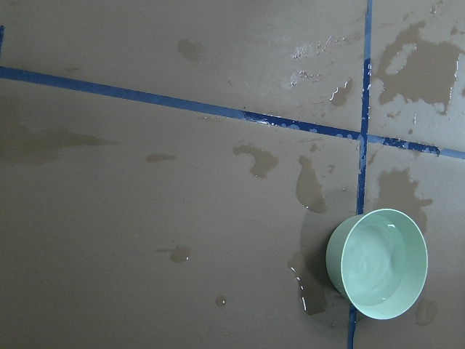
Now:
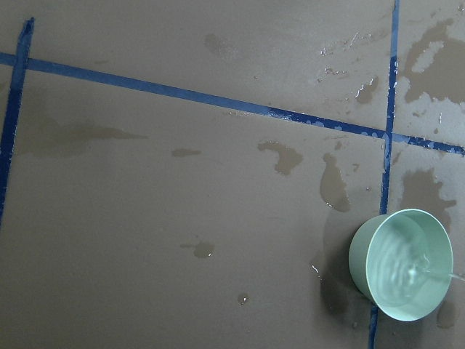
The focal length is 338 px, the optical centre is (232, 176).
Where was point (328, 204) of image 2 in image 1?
[305, 206]
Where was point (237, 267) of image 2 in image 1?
[215, 270]
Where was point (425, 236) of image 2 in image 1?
[400, 235]
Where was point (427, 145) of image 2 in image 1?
[402, 146]
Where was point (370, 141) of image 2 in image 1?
[346, 142]
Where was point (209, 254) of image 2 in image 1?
[186, 258]
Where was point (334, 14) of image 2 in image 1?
[307, 19]
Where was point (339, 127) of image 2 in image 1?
[314, 129]
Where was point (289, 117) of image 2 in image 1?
[264, 120]
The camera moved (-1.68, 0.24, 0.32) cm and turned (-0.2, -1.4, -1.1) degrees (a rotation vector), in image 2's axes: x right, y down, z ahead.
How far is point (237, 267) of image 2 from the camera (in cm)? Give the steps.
Same point in image 1: (215, 270)
Lens distortion: small
Corrected for the turn = (215, 270) rotated by (0.2, 1.4, 1.1) degrees = (221, 268)
Parallax in x = 221 - 237 = -16 px
Pixels from centre = 221 - 232 = -11 px
Depth = (focal length · move right - pixels from centre · move ahead) / parallax = (338 · (-1.68) - (-11) · 0.32) / (-16) = (-567.84 - (-3.52)) / (-16) = -564.32 / (-16) = 35.3 cm
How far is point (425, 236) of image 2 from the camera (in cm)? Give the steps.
Same point in image 1: (400, 235)
Lens distortion: small
Corrected for the turn = (400, 235) rotated by (0.2, 1.4, 1.1) degrees = (409, 238)
Parallax in x = 409 - 425 = -16 px
Pixels from centre = 409 - 232 = 177 px
Depth = (focal length · move right - pixels from centre · move ahead) / parallax = (338 · (-1.68) - 177 · 0.32) / (-16) = (-567.84 - 56.64) / (-16) = -624.48 / (-16) = 39.0 cm
